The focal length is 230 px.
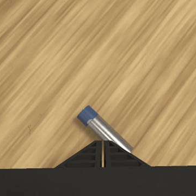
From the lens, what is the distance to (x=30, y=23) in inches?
8.44

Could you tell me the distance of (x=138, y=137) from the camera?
7.56 inches

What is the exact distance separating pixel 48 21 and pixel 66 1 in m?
0.025

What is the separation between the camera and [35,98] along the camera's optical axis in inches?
7.88

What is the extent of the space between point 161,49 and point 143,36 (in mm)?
20

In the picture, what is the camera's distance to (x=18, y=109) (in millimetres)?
199

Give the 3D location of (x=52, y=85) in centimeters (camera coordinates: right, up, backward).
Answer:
(-3.9, 1.1, -20.2)

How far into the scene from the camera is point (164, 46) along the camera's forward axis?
0.682 ft

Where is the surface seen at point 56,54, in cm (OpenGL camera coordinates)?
(-3.6, 3.8, -20.8)

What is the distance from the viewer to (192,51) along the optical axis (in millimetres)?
206

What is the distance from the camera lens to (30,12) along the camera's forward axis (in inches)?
8.52

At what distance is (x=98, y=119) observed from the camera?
183mm

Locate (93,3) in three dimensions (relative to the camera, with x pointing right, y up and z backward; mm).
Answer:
(-4, 88, -217)

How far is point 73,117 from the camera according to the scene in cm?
19.6
